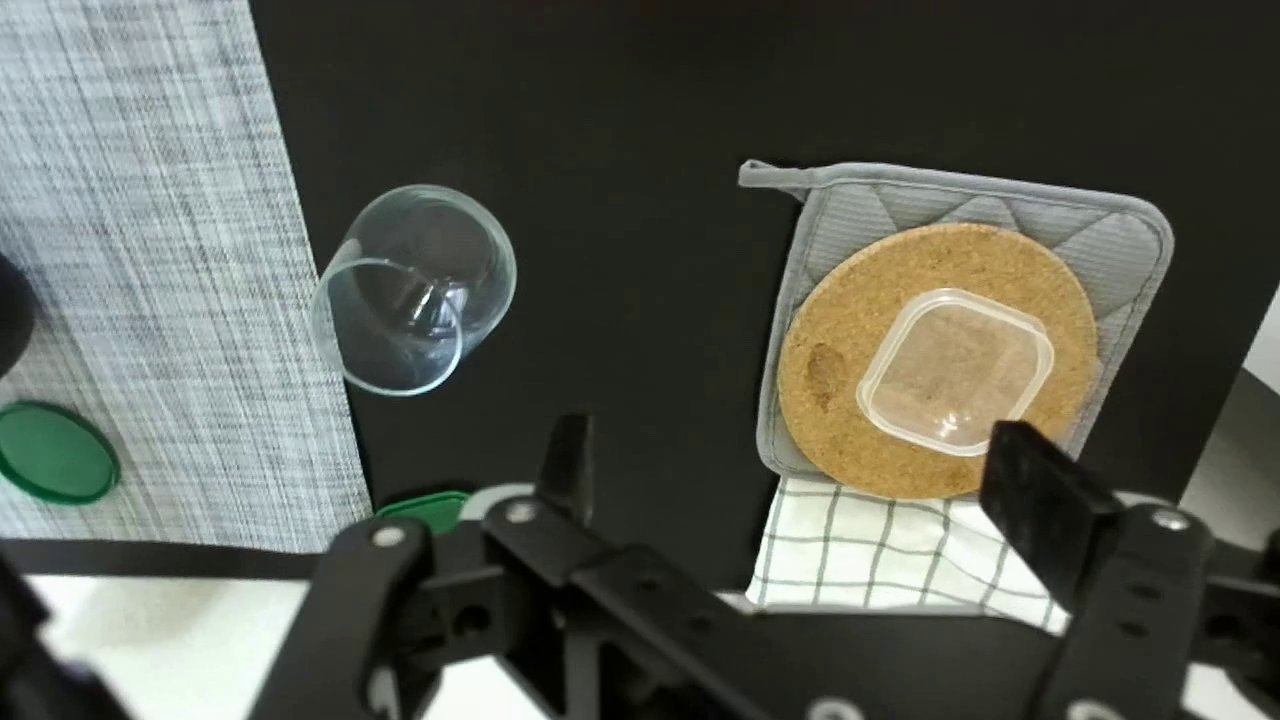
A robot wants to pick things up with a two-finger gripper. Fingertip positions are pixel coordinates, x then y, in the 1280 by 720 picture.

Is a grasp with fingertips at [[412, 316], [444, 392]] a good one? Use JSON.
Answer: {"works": true}

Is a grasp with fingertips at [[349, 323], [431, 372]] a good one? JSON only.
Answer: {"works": false, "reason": "finger_hits_object"}

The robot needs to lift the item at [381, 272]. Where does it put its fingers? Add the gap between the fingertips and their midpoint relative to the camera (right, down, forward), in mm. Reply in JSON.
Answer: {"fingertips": [[316, 325], [472, 369]], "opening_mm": 87, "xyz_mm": [-138, -9, 407]}

